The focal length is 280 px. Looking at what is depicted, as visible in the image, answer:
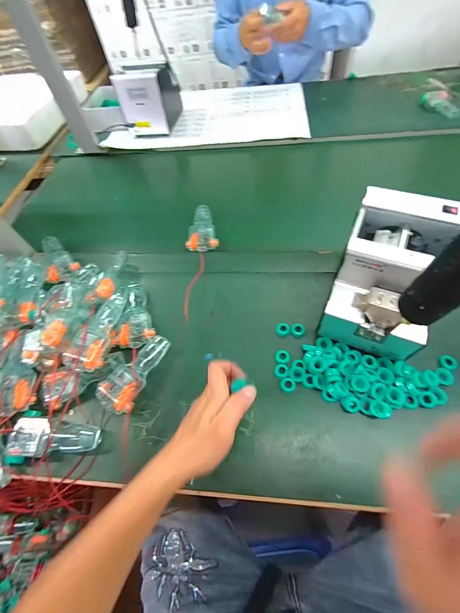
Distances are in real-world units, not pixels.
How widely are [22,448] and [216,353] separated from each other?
0.290 meters

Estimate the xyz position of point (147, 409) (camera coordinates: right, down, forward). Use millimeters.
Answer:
(-120, 149, 406)

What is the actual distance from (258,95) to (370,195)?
801 millimetres

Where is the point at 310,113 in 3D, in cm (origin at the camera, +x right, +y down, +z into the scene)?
(29.5, -71.0, 103.1)

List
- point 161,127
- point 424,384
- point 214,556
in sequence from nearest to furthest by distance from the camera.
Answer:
point 424,384 < point 214,556 < point 161,127

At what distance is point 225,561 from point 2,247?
691 millimetres

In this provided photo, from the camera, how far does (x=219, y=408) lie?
0.297 m

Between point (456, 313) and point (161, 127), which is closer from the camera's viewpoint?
point (456, 313)

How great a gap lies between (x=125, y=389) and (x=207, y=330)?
153mm

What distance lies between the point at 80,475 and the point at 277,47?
140.9 centimetres

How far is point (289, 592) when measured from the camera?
0.421 meters

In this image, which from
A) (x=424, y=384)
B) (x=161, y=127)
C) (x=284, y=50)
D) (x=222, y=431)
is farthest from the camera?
(x=284, y=50)

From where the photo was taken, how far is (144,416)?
401 millimetres

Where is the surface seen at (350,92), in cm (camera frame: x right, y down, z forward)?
(42.1, -74.9, 98.0)

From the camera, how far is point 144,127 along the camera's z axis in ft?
2.672

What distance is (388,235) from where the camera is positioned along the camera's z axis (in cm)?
37.6

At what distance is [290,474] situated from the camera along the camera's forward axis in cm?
35.8

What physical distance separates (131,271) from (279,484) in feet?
1.409

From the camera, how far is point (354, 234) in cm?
35.9

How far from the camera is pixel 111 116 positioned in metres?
0.825

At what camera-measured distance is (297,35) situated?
824 millimetres

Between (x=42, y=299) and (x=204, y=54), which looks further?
(x=204, y=54)

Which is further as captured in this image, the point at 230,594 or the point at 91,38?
the point at 91,38
